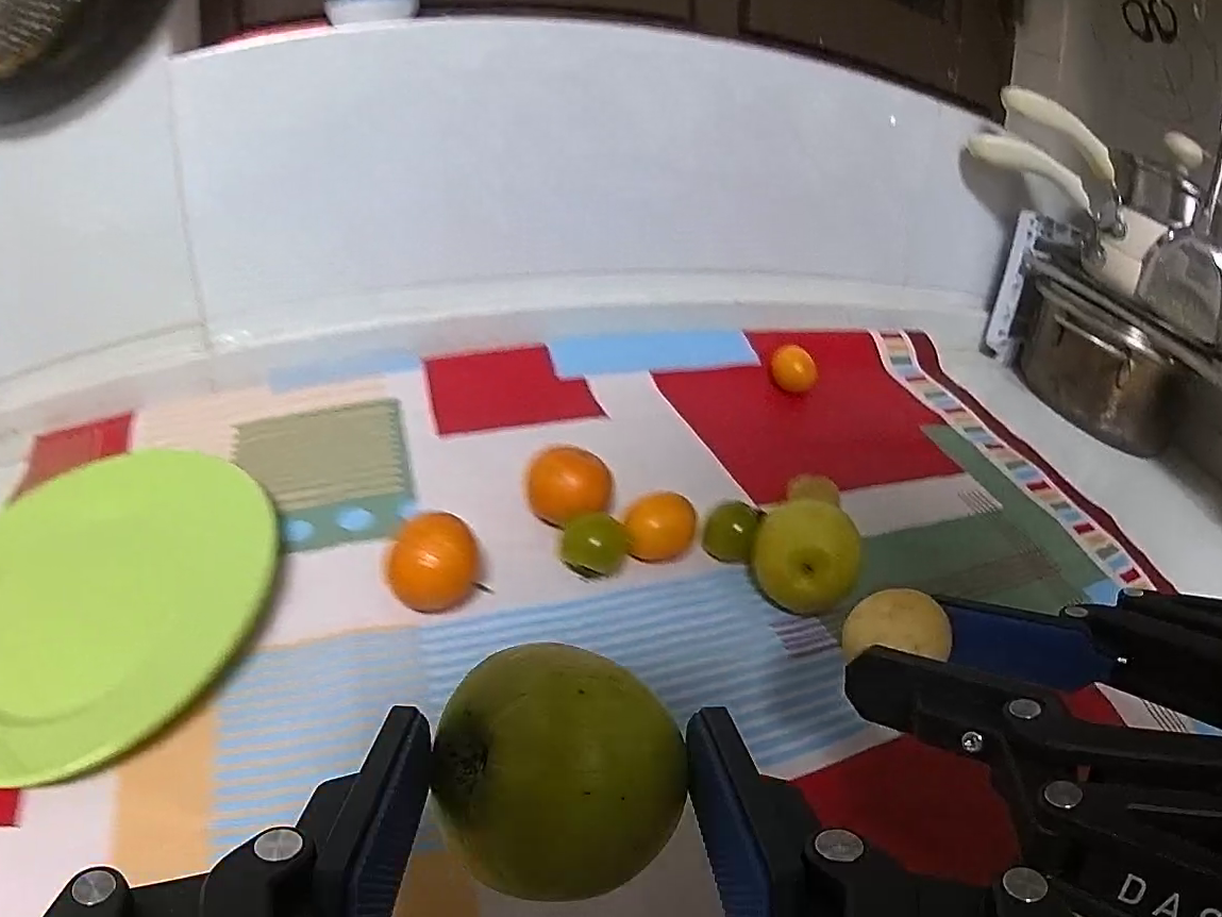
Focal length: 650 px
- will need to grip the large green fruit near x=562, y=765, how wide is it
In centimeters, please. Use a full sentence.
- The real-world width of the large green fruit near x=562, y=765 is close to 4.5 centimeters.
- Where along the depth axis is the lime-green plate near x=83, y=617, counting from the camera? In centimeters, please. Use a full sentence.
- The camera sees the lime-green plate near x=83, y=617 at a depth of 24.6 centimeters.
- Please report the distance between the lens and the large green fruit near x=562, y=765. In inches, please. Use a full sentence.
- The estimated depth of the large green fruit near x=562, y=765 from the camera is 3.9 inches.
